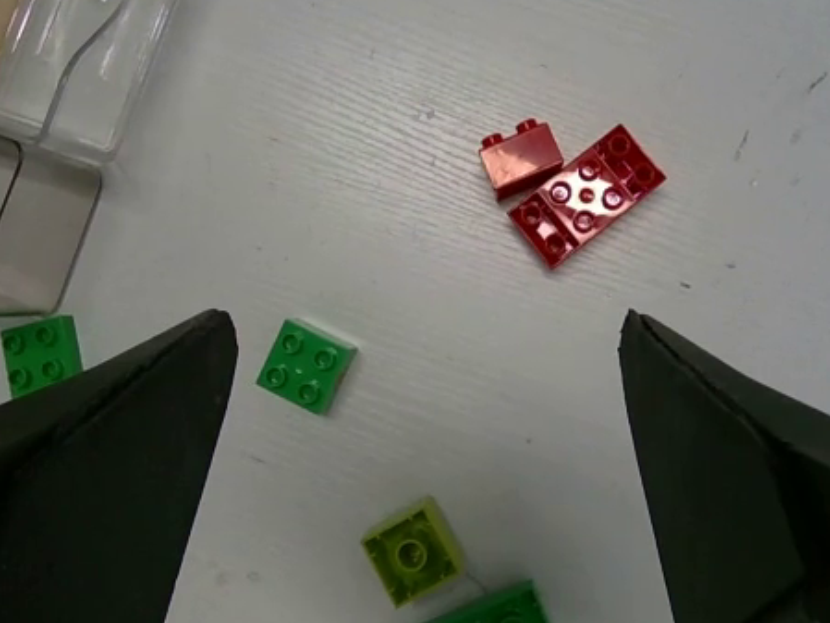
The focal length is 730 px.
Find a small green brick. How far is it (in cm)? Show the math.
Location: (413, 551)
Opposite edges: (378, 571), (451, 532)
Size in the image = sqrt((451 - 378)^2 + (571 - 532)^2) = 83 px
True size: about 3.6 cm
Distance from the camera = focal length * true size / size in the image = 730 * 3.6 / 83 = 31.7 cm
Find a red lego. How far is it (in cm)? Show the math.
Location: (614, 174)
Opposite edges: (530, 241), (642, 152)
Size in the image = sqrt((642 - 530)^2 + (241 - 152)^2) = 143 px
True size: about 6.1 cm
Distance from the camera = focal length * true size / size in the image = 730 * 6.1 / 143 = 31.1 cm
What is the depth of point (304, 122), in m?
0.344
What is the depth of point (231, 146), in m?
0.346
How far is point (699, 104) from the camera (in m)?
0.330
